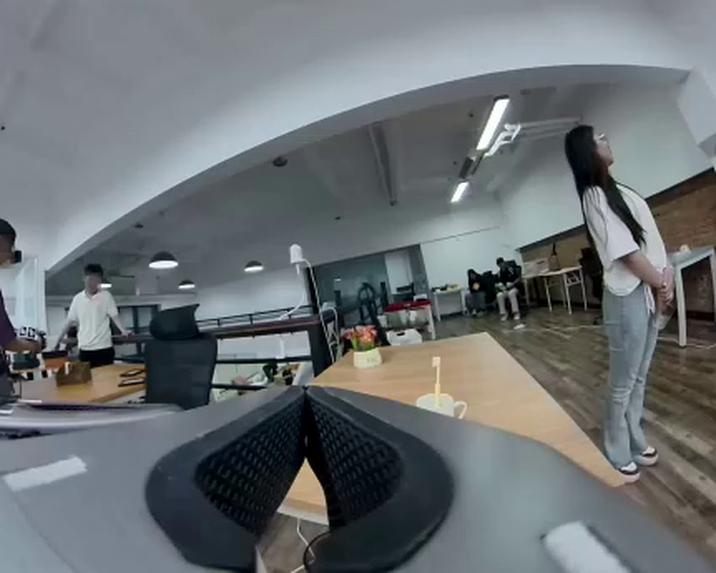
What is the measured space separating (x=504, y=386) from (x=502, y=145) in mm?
4018

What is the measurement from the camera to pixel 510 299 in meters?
4.466

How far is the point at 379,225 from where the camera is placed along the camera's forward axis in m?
5.690

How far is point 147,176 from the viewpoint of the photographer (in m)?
1.595

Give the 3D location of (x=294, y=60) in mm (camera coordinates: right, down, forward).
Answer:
(-383, -1612, 1339)

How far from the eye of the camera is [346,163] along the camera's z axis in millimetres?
4057

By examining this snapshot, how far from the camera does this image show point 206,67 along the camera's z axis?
137.7 cm

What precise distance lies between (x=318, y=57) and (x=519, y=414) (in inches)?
83.26

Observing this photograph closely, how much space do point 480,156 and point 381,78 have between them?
9.925ft

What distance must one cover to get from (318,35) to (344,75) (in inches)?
20.64

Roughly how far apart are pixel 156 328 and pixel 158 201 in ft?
4.334

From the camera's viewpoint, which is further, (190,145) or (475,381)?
(190,145)

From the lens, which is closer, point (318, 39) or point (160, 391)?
point (160, 391)

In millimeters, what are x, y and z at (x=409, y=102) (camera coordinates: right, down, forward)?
(353, -1088, 1291)

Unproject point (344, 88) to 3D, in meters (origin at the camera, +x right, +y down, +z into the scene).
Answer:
(-0.035, -1.208, 1.276)

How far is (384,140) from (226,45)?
8.864 ft

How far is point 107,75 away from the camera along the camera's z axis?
985 millimetres

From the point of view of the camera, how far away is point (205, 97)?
1.462m

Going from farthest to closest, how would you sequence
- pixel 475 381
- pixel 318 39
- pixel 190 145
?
pixel 190 145
pixel 318 39
pixel 475 381

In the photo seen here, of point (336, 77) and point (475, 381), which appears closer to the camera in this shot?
point (475, 381)

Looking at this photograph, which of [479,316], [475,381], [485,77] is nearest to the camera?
[475,381]

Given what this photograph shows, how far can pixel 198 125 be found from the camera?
4.881 feet

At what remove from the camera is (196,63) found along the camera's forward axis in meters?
1.339
